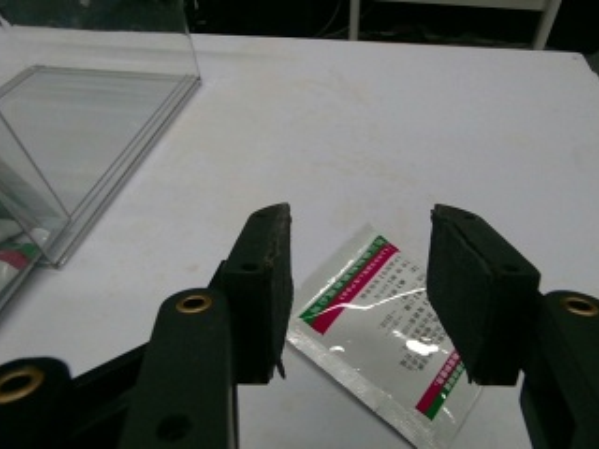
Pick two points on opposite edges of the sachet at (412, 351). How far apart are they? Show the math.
True size ≈ 8.6 cm
Endpoints: (315, 272), (475, 402)
Size in pixels = √((475 - 315)² + (402 - 272)²) = 206 px
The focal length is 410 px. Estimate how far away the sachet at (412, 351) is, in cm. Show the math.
Distance = focal length · true size / size in pixels = 410 · 8.6 / 206 = 17.1 cm
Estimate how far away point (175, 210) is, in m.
0.224
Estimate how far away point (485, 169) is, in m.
0.245
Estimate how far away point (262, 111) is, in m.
0.291
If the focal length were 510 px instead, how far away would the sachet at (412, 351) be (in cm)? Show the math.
Distance = focal length · true size / size in pixels = 510 · 8.6 / 206 = 21.3 cm
